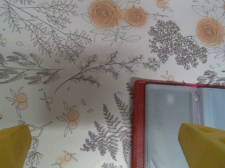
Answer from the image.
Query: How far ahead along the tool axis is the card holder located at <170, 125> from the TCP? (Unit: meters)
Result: The card holder located at <170, 125> is 0.055 metres ahead.
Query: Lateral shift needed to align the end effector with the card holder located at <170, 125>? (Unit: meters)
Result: Just about 0.074 metres to the right.
